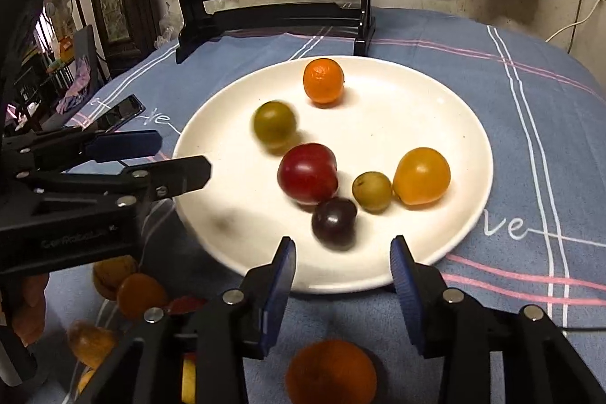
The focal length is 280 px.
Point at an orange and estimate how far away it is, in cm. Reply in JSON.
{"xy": [323, 80], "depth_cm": 25.1}
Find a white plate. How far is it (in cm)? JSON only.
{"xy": [406, 95], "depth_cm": 26.8}
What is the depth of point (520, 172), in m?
0.204
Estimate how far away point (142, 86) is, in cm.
35.9
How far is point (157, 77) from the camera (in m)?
0.379
